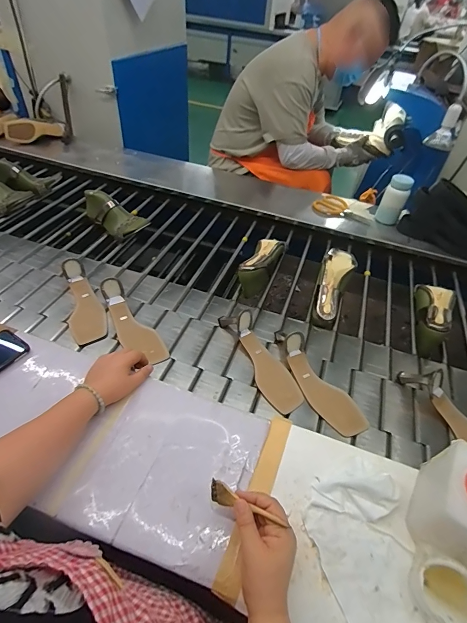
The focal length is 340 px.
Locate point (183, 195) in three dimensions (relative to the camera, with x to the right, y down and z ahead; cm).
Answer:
(-17.0, -39.9, 117.4)

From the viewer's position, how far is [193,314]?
81.0 centimetres

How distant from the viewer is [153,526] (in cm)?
47.3

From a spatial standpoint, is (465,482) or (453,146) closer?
(465,482)

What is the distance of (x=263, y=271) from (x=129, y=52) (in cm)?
116.1

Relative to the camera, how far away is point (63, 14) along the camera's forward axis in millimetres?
1229

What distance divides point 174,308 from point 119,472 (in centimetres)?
39.9

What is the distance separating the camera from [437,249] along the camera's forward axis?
1015 mm

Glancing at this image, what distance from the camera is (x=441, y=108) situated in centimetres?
108.9

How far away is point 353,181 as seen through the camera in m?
1.536

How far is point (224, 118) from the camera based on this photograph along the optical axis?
1293 mm

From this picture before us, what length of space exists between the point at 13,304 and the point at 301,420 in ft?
2.272

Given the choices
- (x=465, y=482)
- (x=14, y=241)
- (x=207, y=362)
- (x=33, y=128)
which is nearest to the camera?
(x=465, y=482)

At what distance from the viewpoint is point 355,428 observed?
630 mm

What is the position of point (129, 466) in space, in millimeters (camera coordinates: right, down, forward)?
(-158, 235, 517)

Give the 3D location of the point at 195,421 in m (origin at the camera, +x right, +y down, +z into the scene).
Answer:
(-0.065, 0.189, 0.586)

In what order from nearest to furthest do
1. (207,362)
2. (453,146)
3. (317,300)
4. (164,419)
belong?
(164,419) < (207,362) < (317,300) < (453,146)

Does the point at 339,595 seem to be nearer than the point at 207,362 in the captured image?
Yes

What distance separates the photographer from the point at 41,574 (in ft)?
0.934

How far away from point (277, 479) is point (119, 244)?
2.473ft

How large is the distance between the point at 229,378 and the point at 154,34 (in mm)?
1518

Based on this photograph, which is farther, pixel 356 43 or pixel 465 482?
pixel 356 43

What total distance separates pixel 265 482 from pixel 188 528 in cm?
12.5
